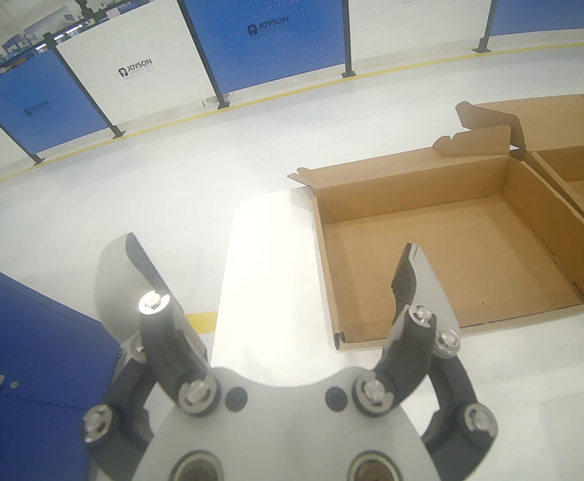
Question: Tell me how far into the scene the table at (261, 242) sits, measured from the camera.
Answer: Around 0.43 metres.

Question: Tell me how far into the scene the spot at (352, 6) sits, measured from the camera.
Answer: Around 2.13 metres.

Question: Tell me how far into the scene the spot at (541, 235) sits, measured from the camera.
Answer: Around 0.31 metres.

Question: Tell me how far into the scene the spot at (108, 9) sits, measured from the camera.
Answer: Around 2.06 metres.

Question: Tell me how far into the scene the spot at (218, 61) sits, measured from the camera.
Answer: Around 2.47 metres.

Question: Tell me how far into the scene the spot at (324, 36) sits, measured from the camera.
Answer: Around 2.33 metres.

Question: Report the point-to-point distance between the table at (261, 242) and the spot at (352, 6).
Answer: Around 2.92 metres.

